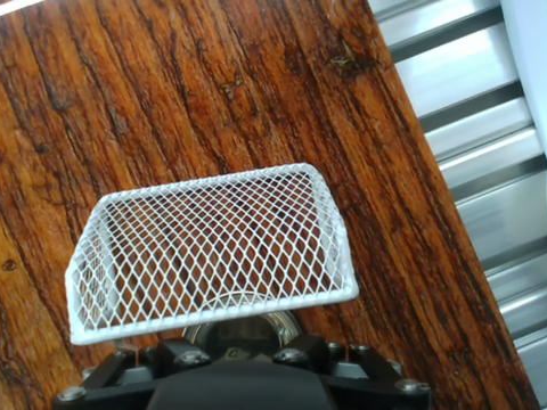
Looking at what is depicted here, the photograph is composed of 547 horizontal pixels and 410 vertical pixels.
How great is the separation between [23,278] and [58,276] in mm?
18

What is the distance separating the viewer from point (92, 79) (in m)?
0.272

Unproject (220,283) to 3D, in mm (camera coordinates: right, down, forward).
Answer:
(-28, 41, 271)

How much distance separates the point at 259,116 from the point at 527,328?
0.601ft

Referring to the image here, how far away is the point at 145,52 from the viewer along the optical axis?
273 mm

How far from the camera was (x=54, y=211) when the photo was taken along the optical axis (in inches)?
10.61

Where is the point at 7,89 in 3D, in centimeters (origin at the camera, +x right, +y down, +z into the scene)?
(-14.2, -6.2, 26.9)

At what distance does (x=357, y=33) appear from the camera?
279mm

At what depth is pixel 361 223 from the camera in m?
0.278

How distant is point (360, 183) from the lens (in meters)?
0.279

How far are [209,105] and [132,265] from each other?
0.309ft

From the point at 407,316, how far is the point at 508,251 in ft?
0.214

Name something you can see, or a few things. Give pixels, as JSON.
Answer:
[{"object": "white cross-hatched mesh card", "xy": [214, 256]}]

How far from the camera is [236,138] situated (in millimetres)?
275

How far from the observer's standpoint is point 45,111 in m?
0.270
